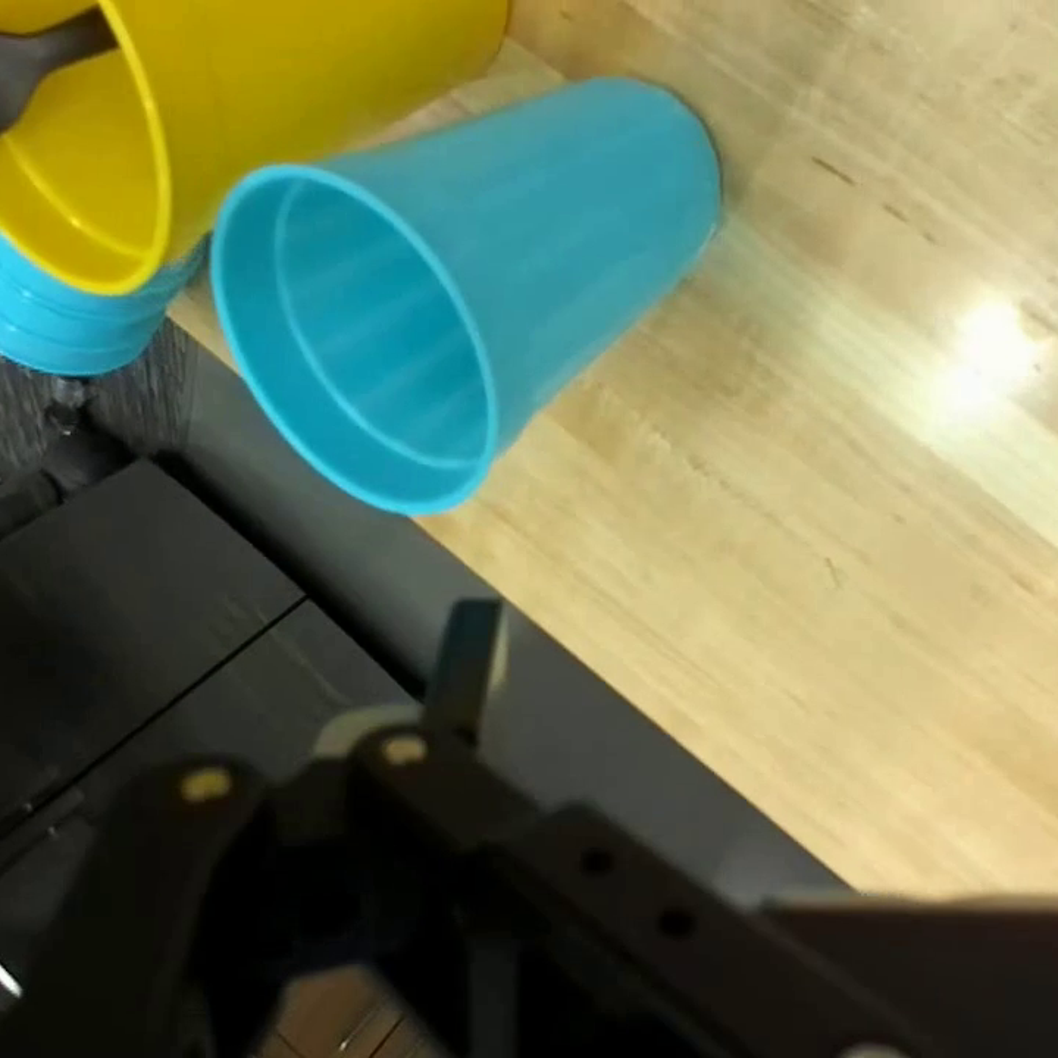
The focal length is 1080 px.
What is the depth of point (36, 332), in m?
0.388
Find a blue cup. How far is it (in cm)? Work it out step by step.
Location: (592, 249)
Edges: (438, 130), (521, 430)
Span in the image = sqrt((521 - 438)**2 + (430 - 130)**2) = 311 px
Actual span ~ 6.3 cm
Depth = focal length * actual span / span in the image = 1080 * 6.3 / 311 = 21.9 cm
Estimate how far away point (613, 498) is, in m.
0.370
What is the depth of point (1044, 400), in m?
0.267
